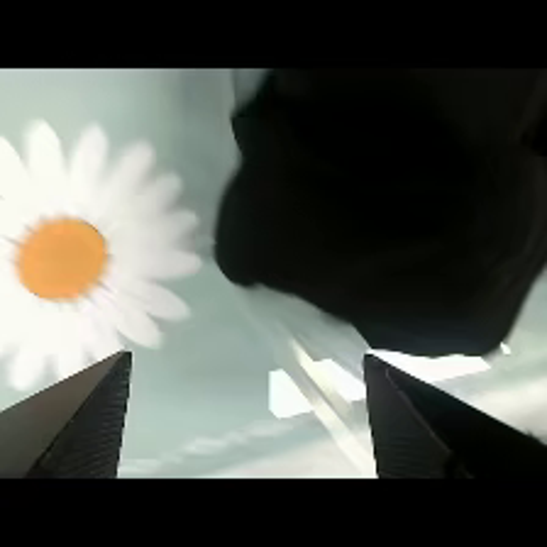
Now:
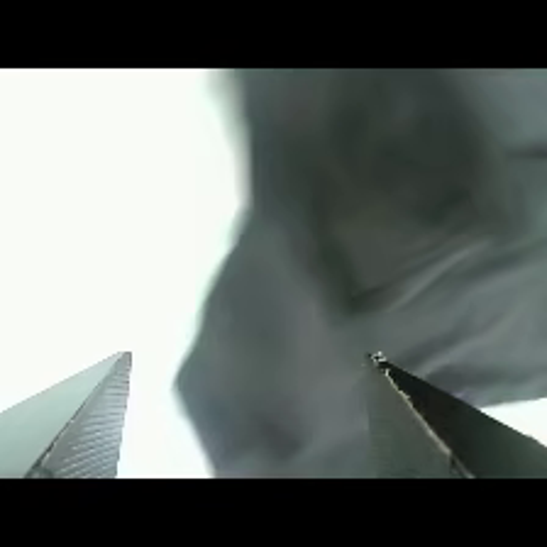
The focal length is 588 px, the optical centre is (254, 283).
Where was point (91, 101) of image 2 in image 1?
out of view
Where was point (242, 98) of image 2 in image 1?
out of view
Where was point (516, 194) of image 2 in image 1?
out of view
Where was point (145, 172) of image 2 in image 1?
out of view
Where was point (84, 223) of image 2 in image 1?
out of view
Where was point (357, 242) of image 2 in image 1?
out of view
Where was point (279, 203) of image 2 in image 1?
out of view
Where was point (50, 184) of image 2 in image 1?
out of view
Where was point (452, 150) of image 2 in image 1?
out of view
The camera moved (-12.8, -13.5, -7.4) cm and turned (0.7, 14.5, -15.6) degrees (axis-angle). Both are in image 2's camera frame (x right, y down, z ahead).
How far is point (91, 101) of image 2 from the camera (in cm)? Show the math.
Match in image 1: out of view, so can't triangulate
Depth: about 20.1 cm
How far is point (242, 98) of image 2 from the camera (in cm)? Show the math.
Match in image 1: out of view, so can't triangulate
Depth: about 23.4 cm
